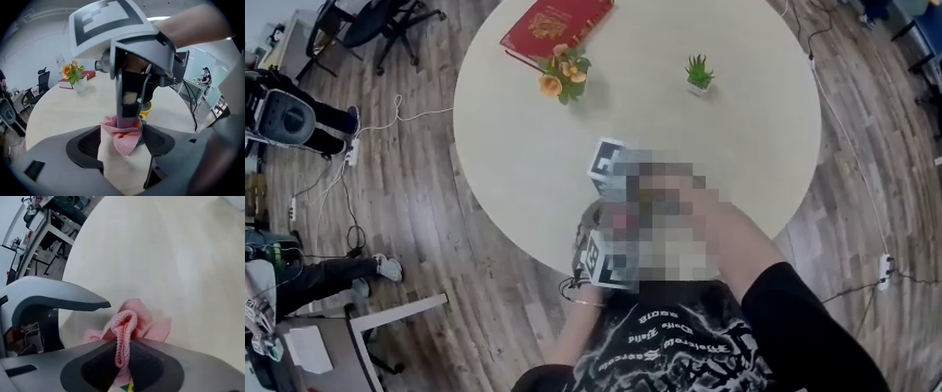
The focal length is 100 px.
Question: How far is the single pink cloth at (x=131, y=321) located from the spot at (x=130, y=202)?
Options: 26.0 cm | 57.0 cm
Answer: 26.0 cm

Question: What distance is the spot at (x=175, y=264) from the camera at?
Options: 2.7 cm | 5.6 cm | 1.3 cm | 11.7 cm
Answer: 11.7 cm

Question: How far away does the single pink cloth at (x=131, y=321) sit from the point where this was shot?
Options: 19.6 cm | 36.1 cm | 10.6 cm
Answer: 10.6 cm

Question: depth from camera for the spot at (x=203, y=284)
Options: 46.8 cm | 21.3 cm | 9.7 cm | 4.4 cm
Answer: 9.7 cm

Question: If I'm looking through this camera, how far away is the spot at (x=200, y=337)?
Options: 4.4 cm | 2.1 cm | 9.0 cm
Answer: 9.0 cm

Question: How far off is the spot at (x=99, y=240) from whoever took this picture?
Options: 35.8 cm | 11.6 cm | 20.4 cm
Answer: 20.4 cm

